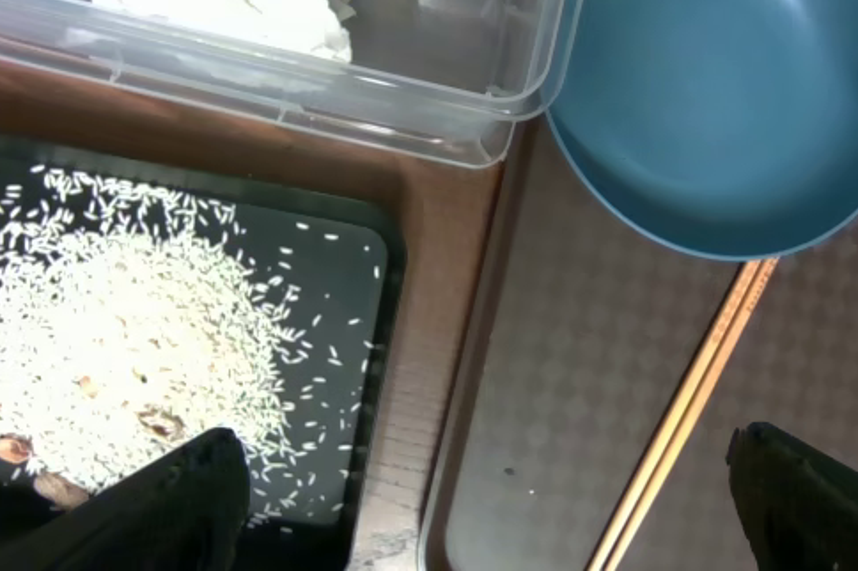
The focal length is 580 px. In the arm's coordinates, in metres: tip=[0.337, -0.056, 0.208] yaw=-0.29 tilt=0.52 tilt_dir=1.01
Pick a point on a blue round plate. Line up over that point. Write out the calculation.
Blue round plate: at (731, 112)
Where the gripper would land: (420, 333)
Offset right in the picture ≈ 0.177 m
Offset up in the picture ≈ 0.129 m
Picture right, in the arm's axes = (cos(yaw), sin(yaw)) = (cos(-0.29), sin(-0.29)) = (0.958, -0.286)
Picture up, in the arm's axes = (-sin(yaw), cos(yaw)) = (0.286, 0.958)
Move = offset right × picture right + offset up × picture up = 0.177 × (0.958, -0.286) + 0.129 × (0.286, 0.958) = (0.206, 0.073) m
Target = tip + move = (0.337, -0.056) + (0.206, 0.073) = (0.543, 0.017) m
Length of the move = √(0.206² + 0.073²) = 0.219 m
Already lined up (within 0.02 m)? 0.219 ≥ 0.02, so no
